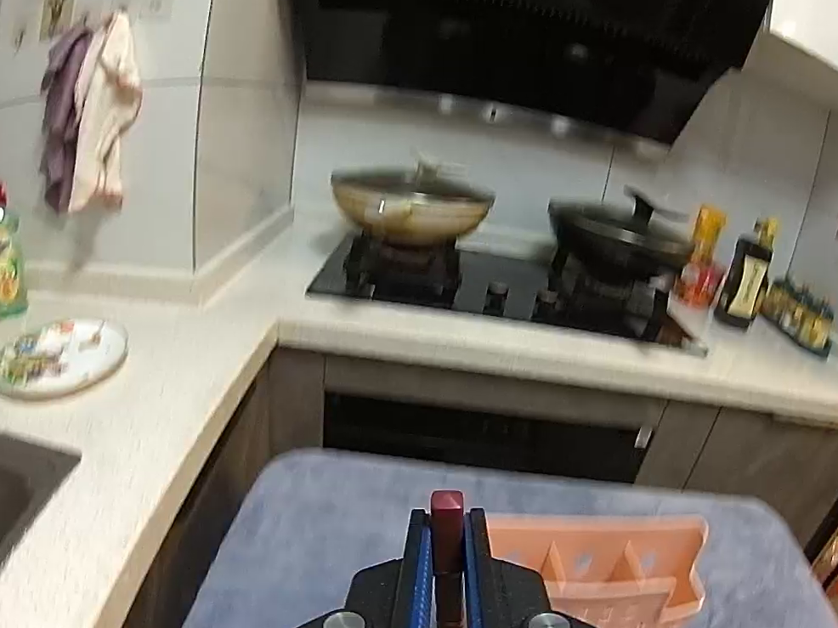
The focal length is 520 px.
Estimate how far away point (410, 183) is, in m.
0.908
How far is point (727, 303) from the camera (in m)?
1.107
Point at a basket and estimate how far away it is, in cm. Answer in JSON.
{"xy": [641, 608], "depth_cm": 32.6}
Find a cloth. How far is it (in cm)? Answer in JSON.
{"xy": [107, 83], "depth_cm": 54.0}
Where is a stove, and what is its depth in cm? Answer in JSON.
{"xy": [452, 279], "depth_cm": 100.4}
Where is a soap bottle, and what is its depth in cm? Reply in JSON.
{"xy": [3, 263], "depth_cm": 59.2}
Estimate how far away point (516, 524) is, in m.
0.363
